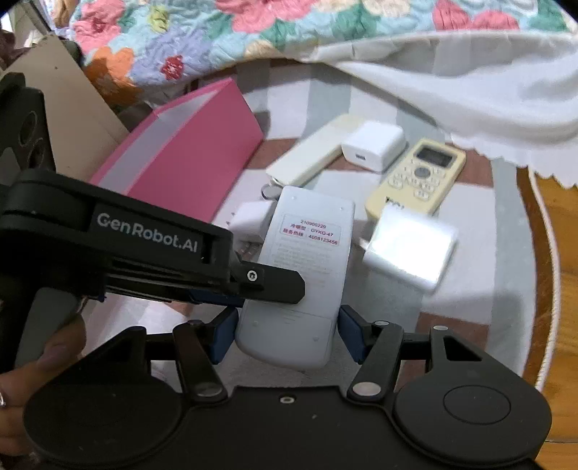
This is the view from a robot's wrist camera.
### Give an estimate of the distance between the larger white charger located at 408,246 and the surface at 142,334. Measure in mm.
approximately 161 mm

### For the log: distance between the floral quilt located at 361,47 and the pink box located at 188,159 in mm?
approximately 247 mm

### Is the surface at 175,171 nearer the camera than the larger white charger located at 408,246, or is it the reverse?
the larger white charger located at 408,246

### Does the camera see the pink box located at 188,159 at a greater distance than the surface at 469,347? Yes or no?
yes

